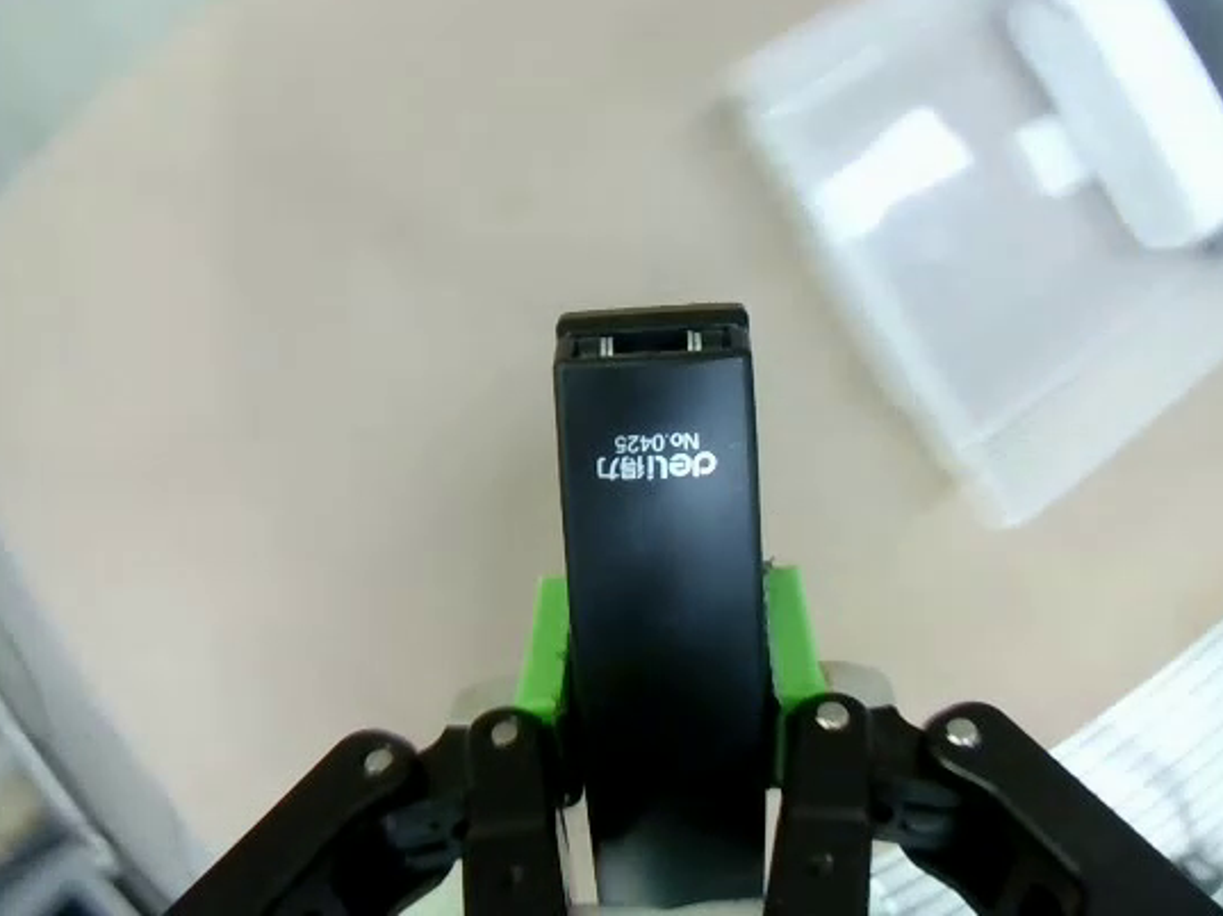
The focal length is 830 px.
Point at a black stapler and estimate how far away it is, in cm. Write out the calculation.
Location: (657, 575)
Edge pixels: (570, 611), (764, 598)
Apparent span = sqrt((764 - 570)**2 + (611 - 598)**2) = 194 px
Physical span ~ 2.9 cm
Distance from the camera = focal length * physical span / apparent span = 830 * 2.9 / 194 = 12.4 cm
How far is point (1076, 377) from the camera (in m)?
0.36
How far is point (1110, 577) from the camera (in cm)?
38.4
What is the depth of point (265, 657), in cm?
40.5
